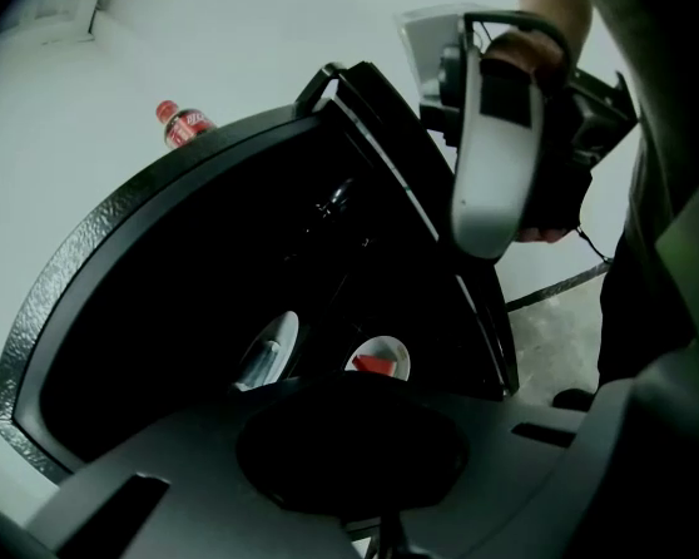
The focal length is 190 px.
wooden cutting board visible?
No
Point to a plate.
(380, 346)
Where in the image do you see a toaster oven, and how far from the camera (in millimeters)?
I don't see any toaster oven in this image.
